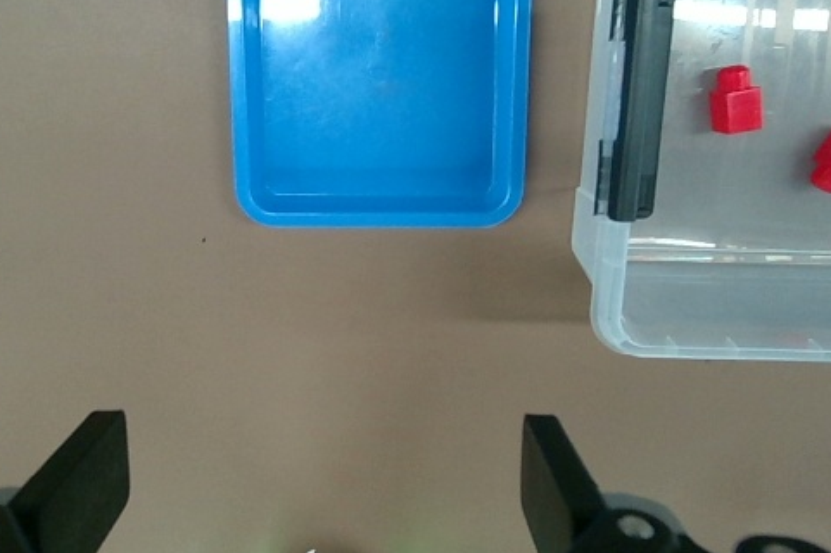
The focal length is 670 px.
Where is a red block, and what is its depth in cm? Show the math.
Location: (735, 99)
Edges: (736, 66), (736, 132)
Span in the image = 132 − 66 = 66 px
Real span ≈ 5.8 cm
Distance = focal length × real span ÷ span in the image = 670 × 5.8 ÷ 66 = 58.9 cm
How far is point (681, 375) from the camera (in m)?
0.675
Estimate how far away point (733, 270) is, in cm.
64.2
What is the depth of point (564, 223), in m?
0.646
